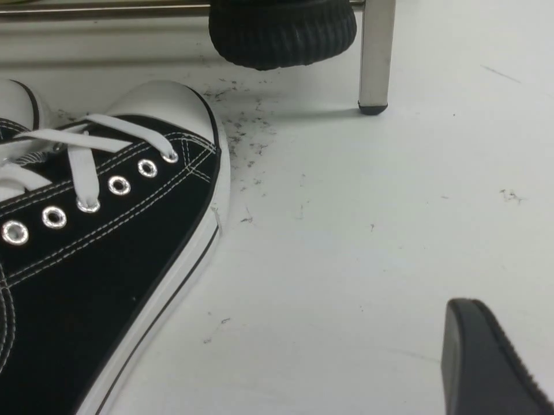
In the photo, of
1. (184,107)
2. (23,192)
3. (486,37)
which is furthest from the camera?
(486,37)

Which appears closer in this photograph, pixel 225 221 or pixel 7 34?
pixel 225 221

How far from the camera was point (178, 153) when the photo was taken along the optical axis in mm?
276

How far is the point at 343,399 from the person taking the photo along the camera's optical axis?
23.1 cm

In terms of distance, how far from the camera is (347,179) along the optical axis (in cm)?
33.5

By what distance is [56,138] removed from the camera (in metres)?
0.25

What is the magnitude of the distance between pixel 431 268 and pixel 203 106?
0.553 ft

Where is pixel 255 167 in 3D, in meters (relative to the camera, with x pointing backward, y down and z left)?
(-0.351, -0.027, 0.014)

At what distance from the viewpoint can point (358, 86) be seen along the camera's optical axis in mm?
401

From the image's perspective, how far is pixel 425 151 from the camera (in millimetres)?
347

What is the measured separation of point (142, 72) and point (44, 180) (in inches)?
9.80

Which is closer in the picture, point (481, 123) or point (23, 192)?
point (23, 192)

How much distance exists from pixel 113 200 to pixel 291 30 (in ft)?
0.43

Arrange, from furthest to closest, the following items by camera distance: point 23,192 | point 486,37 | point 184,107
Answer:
point 486,37 > point 184,107 > point 23,192

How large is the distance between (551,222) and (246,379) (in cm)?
19.2

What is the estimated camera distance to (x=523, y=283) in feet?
0.86

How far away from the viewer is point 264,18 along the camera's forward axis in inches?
11.25

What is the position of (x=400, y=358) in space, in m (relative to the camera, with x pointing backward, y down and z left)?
(-0.241, 0.071, -0.058)

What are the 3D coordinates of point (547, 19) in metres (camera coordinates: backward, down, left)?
(-0.456, -0.168, -0.241)

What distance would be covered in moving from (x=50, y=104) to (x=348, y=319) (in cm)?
30.3

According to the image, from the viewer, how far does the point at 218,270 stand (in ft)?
0.96

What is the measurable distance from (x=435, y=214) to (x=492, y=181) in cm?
4.7
